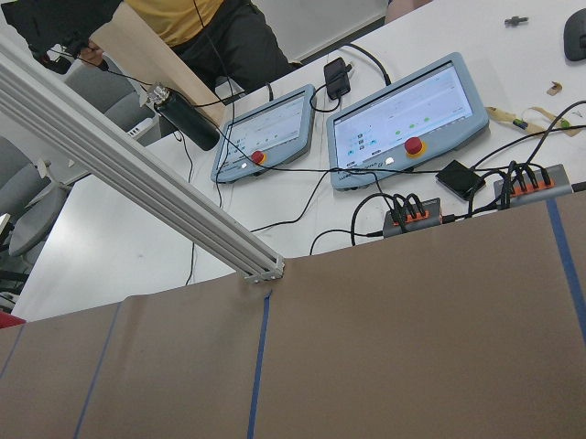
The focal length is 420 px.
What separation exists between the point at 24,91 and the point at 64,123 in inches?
1.70

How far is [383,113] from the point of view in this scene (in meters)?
0.840

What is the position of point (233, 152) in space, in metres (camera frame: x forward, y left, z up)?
(1.088, 0.155, 0.170)

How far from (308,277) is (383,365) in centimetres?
17.8

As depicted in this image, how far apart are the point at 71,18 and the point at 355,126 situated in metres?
0.742

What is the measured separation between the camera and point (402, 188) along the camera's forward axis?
75.0 cm

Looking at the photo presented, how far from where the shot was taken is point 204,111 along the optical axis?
121.7cm

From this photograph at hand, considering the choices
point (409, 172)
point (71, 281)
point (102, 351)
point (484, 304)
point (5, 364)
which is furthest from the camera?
point (71, 281)

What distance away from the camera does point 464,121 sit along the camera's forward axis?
0.710m

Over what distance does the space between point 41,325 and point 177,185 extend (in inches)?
30.13

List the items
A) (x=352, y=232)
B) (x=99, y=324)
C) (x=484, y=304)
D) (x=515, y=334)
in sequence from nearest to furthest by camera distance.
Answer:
(x=515, y=334) < (x=484, y=304) < (x=352, y=232) < (x=99, y=324)

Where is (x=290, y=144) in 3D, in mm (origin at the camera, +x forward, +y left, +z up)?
(965, 8, 167)

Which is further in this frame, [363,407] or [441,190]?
[441,190]

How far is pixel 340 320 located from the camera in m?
0.563

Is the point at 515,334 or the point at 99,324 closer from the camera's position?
the point at 515,334

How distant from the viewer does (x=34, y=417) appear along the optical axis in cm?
84.6

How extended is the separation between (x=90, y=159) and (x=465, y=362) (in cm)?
45.8

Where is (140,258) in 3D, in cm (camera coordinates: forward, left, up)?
(113.3, 41.1, -10.8)

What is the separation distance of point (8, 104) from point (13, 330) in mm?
924

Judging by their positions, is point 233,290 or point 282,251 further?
point 282,251

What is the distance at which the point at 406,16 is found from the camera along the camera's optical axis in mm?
1012

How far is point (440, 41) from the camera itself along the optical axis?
35.35 inches

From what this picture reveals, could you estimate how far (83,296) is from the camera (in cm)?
119.9
